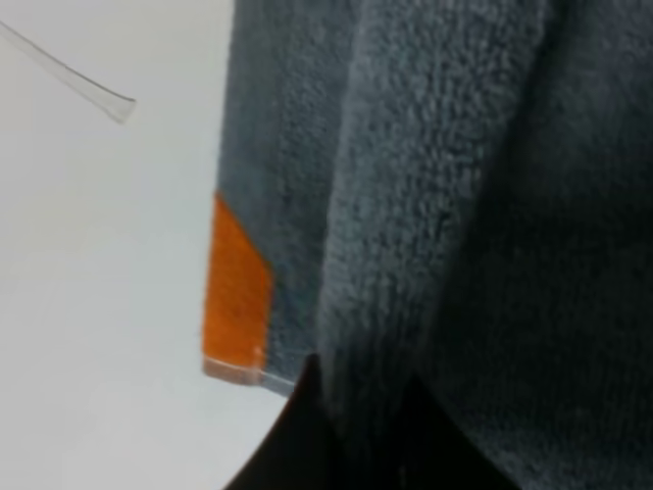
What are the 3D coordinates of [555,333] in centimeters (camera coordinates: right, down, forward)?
(4.9, 1.9, 13.3)

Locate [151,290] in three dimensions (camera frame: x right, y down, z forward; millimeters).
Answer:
(-52, 14, 184)

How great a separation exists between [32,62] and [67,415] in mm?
110

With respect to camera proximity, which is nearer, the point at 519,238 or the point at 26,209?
the point at 519,238

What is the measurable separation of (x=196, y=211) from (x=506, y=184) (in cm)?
8.9

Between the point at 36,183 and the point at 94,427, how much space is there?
0.256 ft

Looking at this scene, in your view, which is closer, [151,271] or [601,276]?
[601,276]

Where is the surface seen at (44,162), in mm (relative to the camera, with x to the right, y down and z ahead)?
(-87, -25, 194)

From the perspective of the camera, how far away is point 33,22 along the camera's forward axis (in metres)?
0.19

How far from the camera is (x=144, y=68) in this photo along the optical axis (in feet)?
0.59

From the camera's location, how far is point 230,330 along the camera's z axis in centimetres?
17.4

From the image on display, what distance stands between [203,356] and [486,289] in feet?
0.28

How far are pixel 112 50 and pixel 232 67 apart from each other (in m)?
0.04

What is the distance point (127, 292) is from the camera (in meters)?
0.19

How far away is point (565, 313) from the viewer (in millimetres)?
132

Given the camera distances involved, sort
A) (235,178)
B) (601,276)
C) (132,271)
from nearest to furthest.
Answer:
(601,276) → (235,178) → (132,271)

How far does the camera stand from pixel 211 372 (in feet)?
0.59

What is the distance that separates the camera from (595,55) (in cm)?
12.3

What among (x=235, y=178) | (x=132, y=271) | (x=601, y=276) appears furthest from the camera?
(x=132, y=271)

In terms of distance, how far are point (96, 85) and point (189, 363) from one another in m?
0.09

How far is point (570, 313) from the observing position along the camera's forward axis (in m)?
0.13

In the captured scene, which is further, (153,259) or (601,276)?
(153,259)

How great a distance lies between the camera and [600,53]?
123 mm
